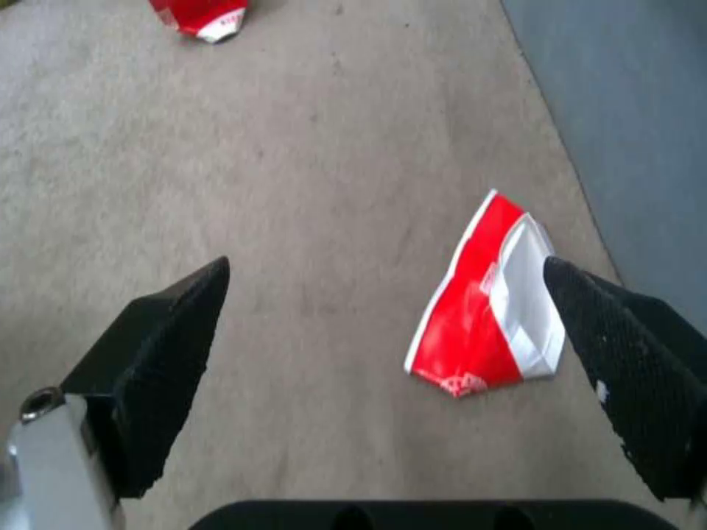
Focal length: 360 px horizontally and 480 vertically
Input: Does the spot at pixel (546, 50) sit beyond the 230 mm mark from the camera?
Output: yes
Input: Let me know whether the crushed red-and-white cup at (489, 308) is farther from the camera than 150 mm.
Output: yes
Input: what is distance between the spot at pixel (180, 83) and the crushed red-and-white cup at (489, 308)
Output: about 434 mm
Input: What depth does the camera see the spot at pixel (485, 269) at?
Output: about 283 mm
Input: Check whether the distance from the camera to the spot at pixel (505, 77) is below 300 mm.
Output: no
Input: Farther one, the spot at pixel (399, 194) or the spot at pixel (300, 400)?
Output: the spot at pixel (399, 194)
Input: Does the spot at pixel (180, 83) sit beyond the 700 mm mark from the camera?
Output: no
Input: I want to know how far the spot at pixel (255, 419) is from the camera.
Output: about 270 mm
